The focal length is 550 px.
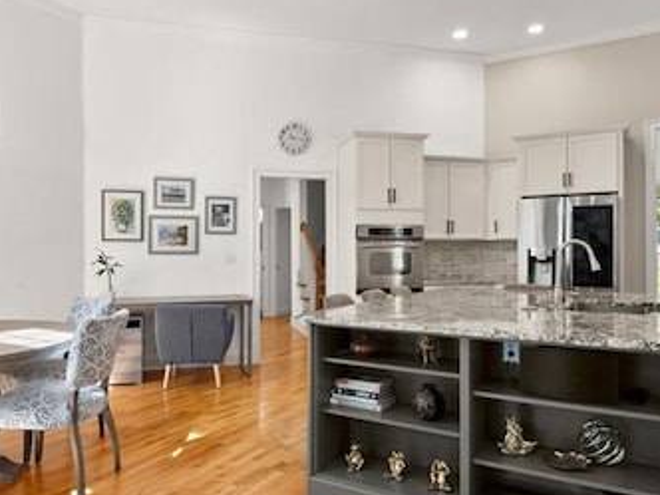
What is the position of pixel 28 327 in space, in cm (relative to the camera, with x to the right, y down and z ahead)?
(-188, 49, 337)

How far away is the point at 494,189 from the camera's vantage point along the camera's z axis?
638cm

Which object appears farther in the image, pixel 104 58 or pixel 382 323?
pixel 104 58

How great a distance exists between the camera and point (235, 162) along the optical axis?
18.8 ft

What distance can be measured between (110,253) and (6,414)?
2.83m

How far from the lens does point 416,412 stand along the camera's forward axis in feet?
8.43

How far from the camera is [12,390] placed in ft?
9.86

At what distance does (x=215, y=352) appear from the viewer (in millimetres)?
4844

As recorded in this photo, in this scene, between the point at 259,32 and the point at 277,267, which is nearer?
the point at 259,32

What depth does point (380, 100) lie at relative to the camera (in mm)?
6259

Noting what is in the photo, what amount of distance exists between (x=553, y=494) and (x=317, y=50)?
4983 mm

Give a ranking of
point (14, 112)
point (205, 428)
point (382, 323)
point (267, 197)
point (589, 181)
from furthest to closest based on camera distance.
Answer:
1. point (267, 197)
2. point (589, 181)
3. point (14, 112)
4. point (205, 428)
5. point (382, 323)

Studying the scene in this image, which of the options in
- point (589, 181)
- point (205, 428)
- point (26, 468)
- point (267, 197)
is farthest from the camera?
point (267, 197)

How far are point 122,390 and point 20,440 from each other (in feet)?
4.07

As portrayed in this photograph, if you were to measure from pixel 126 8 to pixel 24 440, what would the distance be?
397 cm

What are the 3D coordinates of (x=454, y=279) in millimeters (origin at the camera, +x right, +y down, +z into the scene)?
(1449, 370, 6505)

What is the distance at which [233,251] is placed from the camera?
18.8 feet

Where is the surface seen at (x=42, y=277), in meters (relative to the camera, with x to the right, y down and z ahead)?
(-2.63, 0.27, 4.94)

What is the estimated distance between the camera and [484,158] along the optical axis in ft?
21.4

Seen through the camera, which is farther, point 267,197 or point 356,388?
point 267,197

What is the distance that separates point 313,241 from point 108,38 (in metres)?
4.33

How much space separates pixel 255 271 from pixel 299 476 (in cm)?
299

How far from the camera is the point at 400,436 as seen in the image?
2753 mm
